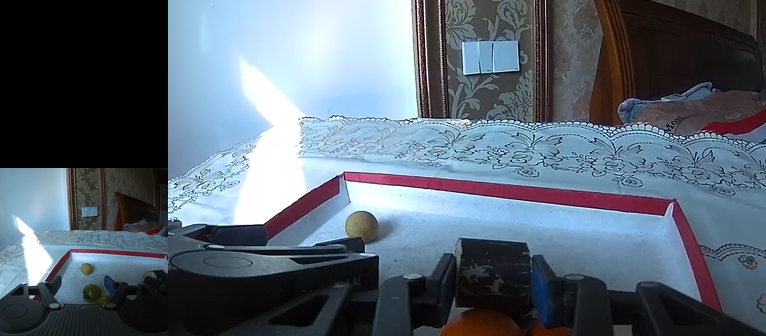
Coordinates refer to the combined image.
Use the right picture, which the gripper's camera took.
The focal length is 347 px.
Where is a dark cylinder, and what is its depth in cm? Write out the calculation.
Pixel: (494, 275)
Opposite edges: (494, 239), (494, 310)
Span in the image = 310 − 239 = 71 px
True span ≈ 2.9 cm
Depth = focal length × true span ÷ span in the image = 347 × 2.9 ÷ 71 = 14.2 cm
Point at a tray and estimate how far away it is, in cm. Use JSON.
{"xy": [685, 235], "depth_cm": 22.0}
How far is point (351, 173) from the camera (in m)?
0.327
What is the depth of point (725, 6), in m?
1.578
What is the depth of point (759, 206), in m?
0.302
